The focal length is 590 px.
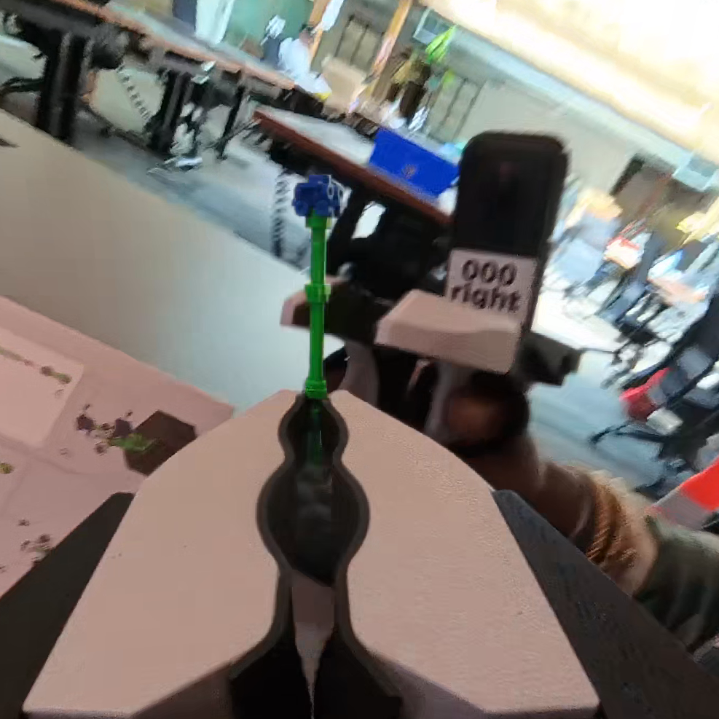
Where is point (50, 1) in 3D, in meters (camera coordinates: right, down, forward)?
(-1.234, -1.380, 2.439)

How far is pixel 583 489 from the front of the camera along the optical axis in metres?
0.282

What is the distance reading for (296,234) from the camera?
3931mm

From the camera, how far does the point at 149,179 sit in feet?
11.648

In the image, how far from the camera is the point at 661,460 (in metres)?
3.468

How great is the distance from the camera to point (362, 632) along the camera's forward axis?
0.068m

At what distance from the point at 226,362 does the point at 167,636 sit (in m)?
0.378

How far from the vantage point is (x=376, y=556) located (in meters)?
0.080

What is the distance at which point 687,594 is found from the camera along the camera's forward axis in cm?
29.4

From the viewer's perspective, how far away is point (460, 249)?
0.926ft

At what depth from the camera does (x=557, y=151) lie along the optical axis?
0.258 meters

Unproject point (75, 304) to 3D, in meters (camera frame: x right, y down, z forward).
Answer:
(-0.201, -0.035, 0.404)

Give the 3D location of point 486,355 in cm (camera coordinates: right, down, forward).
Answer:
(3.5, 0.0, 17.0)
